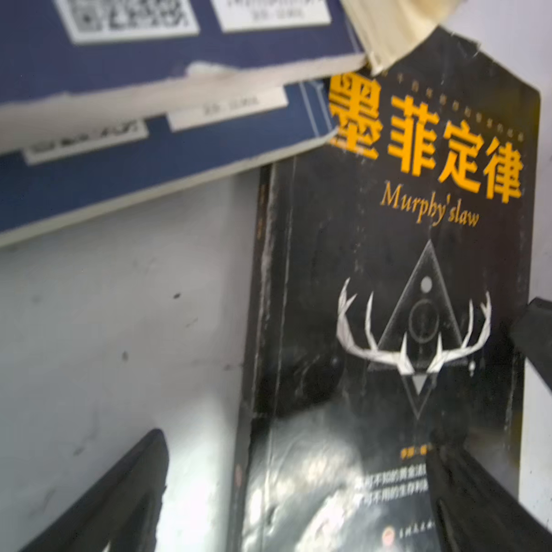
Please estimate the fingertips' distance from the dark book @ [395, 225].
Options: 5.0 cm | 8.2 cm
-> 8.2 cm
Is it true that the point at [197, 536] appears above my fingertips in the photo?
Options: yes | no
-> no
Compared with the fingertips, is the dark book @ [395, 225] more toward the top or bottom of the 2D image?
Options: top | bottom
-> top
